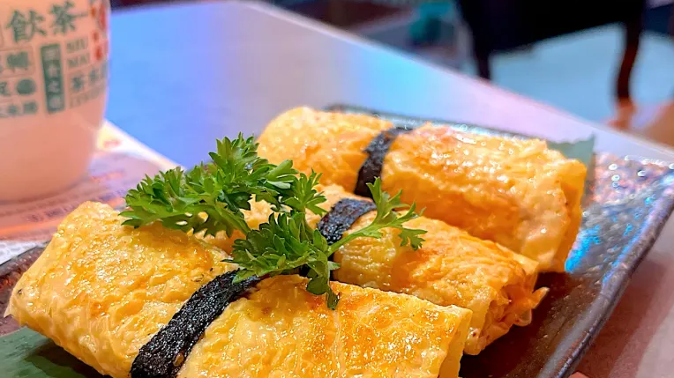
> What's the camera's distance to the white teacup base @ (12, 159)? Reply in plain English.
About 14.0 inches.
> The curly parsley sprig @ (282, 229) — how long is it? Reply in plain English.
I'd guess 3.0 inches.
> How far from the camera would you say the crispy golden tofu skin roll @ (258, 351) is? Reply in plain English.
The depth is 10.8 inches.
